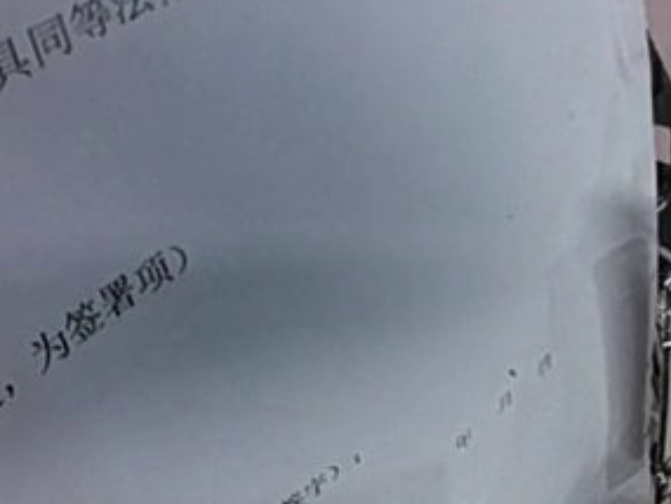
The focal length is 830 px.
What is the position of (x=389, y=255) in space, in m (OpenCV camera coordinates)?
(0.007, 0.000, 0.105)

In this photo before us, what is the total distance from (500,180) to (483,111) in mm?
12

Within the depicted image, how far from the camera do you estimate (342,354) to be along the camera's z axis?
0.344 ft

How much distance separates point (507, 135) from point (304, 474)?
5.4 centimetres

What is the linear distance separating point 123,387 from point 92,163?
24mm

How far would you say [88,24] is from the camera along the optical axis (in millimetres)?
67

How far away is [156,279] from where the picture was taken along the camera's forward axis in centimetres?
8.1

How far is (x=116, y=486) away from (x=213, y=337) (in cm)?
1.9

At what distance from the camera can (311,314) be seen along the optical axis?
9.8 centimetres

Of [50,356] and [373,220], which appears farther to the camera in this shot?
[373,220]

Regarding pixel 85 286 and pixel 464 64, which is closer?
pixel 85 286

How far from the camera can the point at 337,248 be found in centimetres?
9.8

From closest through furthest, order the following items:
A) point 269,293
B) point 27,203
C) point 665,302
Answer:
point 27,203 → point 269,293 → point 665,302

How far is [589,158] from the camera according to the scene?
12.8 cm

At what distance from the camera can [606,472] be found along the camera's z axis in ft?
0.59

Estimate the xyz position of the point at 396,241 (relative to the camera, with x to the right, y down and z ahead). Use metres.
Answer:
(0.008, -0.001, 0.105)

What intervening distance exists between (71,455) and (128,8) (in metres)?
0.04

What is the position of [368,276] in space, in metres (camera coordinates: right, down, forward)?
(0.004, 0.003, 0.104)

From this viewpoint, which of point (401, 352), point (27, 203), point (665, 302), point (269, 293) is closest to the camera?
point (27, 203)

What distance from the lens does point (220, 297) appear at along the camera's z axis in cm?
8.8

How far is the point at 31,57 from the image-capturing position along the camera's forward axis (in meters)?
0.07

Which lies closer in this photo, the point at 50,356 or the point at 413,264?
the point at 50,356
